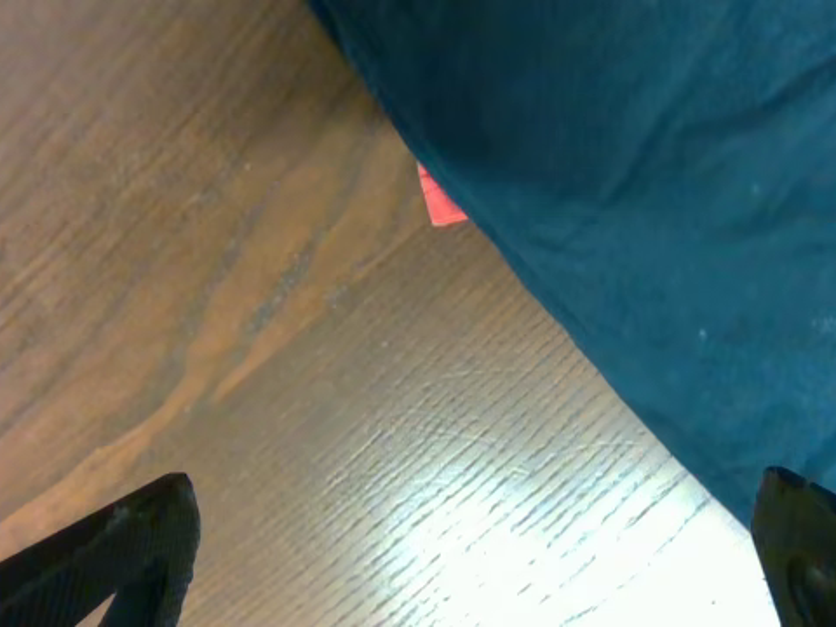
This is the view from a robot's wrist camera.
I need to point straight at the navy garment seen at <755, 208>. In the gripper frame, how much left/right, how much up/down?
It's 0.102 m to the right and 0.020 m up in the gripper's frame.
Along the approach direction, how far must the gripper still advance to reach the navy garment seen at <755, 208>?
Roughly 0.130 m.
